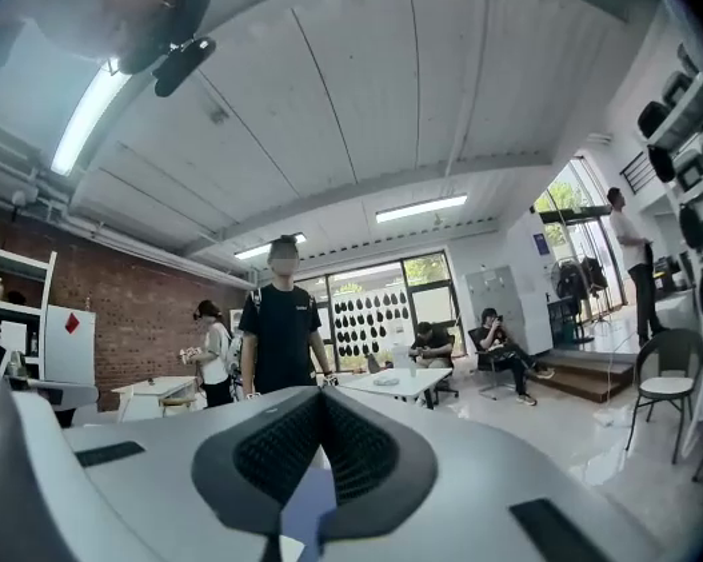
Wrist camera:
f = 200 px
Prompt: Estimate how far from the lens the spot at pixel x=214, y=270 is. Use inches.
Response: 123.3 inches

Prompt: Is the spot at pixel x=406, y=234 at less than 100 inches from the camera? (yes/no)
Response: no

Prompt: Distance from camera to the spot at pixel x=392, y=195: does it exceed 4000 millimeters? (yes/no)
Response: no

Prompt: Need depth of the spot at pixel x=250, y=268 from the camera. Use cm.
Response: 423.7 centimeters

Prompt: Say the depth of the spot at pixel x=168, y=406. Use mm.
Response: 1244 millimeters

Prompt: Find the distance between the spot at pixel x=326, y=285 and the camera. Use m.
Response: 4.456 meters

